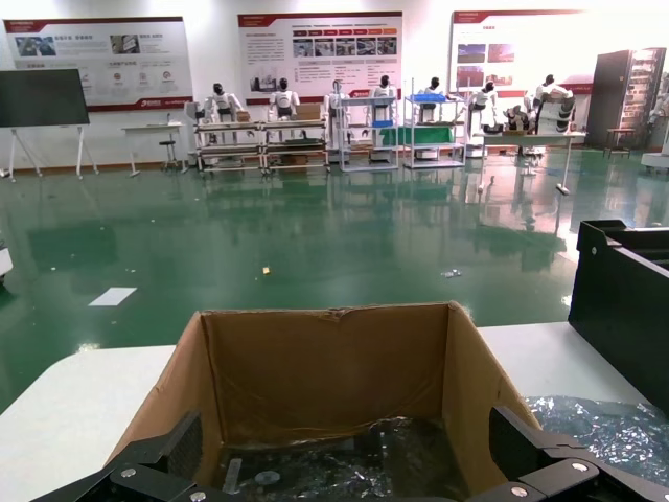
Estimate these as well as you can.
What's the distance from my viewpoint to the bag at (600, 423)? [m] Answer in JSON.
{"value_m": 0.420}
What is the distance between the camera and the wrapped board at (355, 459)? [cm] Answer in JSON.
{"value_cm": 39.9}
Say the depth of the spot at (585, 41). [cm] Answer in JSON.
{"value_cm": 637.9}
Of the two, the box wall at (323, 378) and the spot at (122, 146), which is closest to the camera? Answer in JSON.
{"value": "box wall at (323, 378)"}
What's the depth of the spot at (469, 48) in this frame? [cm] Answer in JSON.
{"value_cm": 635.1}
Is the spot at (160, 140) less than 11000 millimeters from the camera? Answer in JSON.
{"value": true}
